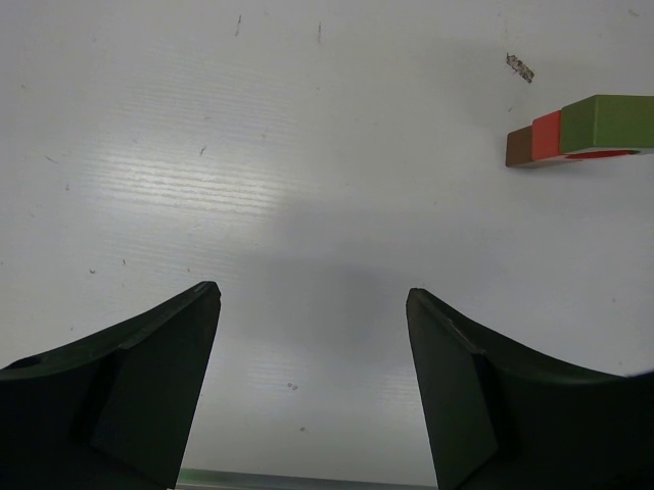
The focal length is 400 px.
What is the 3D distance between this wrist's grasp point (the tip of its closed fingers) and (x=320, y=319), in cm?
19.9

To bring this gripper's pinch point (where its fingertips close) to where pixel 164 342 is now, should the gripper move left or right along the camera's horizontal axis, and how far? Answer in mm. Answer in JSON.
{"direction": "left", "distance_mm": 35}

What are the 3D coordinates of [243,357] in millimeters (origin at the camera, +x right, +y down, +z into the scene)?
(-71, 93, 340)

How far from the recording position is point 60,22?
304 millimetres

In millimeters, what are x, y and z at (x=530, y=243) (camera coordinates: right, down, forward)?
(183, -5, 358)

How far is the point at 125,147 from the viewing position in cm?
31.7

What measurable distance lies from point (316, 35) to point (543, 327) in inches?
12.76

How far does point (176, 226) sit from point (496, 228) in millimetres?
273

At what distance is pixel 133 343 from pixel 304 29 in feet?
1.015

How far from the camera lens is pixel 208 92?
32.0 centimetres

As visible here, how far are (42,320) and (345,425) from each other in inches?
10.56

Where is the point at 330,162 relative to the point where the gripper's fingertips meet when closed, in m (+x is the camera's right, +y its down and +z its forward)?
(0.009, -0.088, 0.185)

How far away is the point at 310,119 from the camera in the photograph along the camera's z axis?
0.329 metres

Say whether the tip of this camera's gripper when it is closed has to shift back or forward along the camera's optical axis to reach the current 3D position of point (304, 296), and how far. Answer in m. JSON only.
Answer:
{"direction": "forward", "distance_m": 0.192}

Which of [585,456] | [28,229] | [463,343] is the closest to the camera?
[585,456]

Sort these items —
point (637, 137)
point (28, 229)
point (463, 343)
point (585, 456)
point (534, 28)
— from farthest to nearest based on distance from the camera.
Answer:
point (534, 28) > point (28, 229) > point (637, 137) > point (463, 343) > point (585, 456)

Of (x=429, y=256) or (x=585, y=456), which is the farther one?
(x=429, y=256)

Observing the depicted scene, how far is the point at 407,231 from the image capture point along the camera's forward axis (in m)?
0.345

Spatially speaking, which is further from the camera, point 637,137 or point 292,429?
point 292,429

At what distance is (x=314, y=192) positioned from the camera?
13.18 inches

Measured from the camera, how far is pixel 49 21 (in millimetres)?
303

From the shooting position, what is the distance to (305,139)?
33.0cm

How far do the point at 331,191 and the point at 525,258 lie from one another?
185mm

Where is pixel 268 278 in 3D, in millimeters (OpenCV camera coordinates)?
(-49, 25, 337)

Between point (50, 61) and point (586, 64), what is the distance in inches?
17.46

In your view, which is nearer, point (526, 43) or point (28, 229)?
point (28, 229)

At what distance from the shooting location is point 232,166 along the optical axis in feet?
1.071
